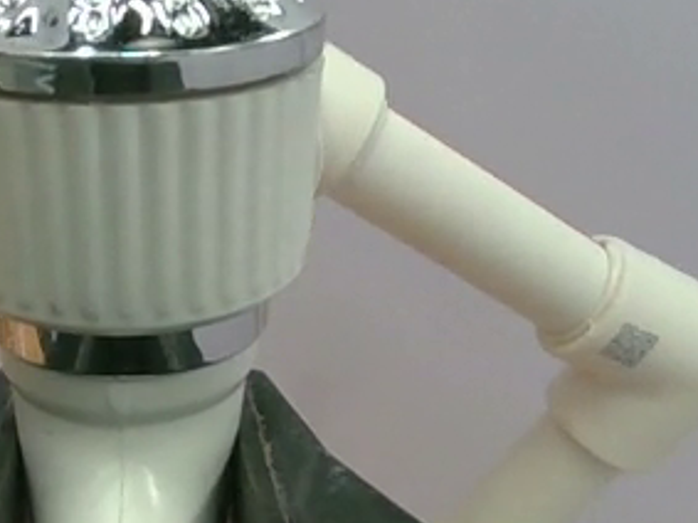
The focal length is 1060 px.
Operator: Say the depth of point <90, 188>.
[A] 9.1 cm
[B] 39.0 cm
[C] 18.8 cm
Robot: [A]
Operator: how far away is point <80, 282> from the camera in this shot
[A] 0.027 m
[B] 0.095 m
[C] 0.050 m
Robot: [B]
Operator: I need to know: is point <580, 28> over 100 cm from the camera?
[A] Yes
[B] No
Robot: [B]
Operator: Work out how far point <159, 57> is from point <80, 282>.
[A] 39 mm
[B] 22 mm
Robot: [B]
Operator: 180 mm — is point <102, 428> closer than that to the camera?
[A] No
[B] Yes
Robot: [B]
